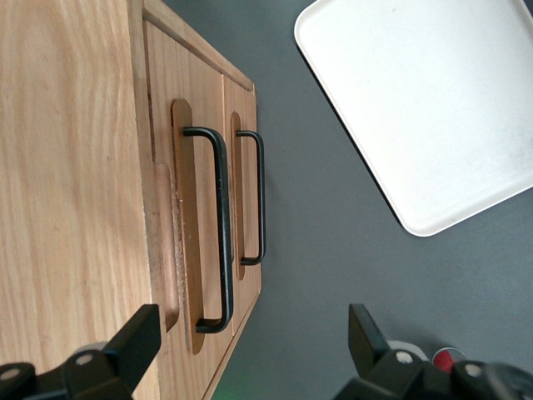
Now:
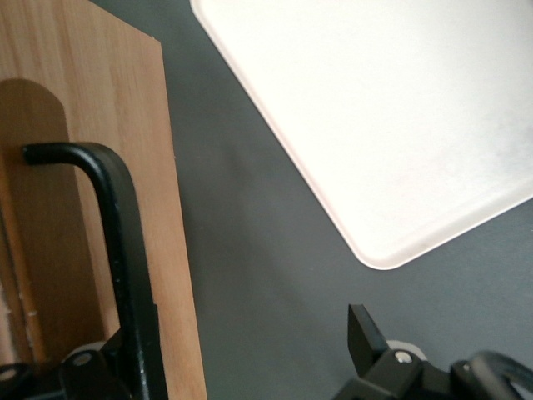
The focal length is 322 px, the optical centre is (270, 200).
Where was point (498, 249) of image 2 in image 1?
[506, 224]
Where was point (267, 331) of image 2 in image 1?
[327, 284]
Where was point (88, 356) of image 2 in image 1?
on the gripper
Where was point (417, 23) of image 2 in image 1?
[458, 61]
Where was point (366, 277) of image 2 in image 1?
[409, 242]
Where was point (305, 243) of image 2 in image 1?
[363, 215]
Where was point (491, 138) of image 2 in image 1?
[505, 144]
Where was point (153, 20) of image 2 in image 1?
[261, 42]
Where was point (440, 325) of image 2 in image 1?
[461, 280]
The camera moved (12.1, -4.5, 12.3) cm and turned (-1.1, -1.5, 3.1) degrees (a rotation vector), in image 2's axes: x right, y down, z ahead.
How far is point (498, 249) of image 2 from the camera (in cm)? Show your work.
In image 1: (506, 224)
Lens distortion: small
Without the rotation = (506, 224) rotated by (1.1, 1.5, -3.1) degrees = (520, 205)
Parallax in y = 205 - 249 = -44 px
Pixels from centre = 205 - 200 = 5 px
Depth = (focal length * move down - pixels from centre * move ahead) / parallax = (322 * (-4.5) - 5 * 12.3) / (-44) = (-1449 - 61.5) / (-44) = -1510.5 / (-44) = 34.3 cm
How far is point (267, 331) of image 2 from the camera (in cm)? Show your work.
In image 1: (327, 284)
Lens distortion: small
Without the rotation = (327, 284) rotated by (1.1, 1.5, -3.1) degrees = (340, 274)
Parallax in x = 340 - 267 = 73 px
Pixels from centre = 340 - 270 = 70 px
Depth = (focal length * move right - pixels from centre * move ahead) / parallax = (322 * 12.1 - 70 * 12.3) / 73 = (3896.2 - 861) / 73 = 3035.2 / 73 = 41.6 cm
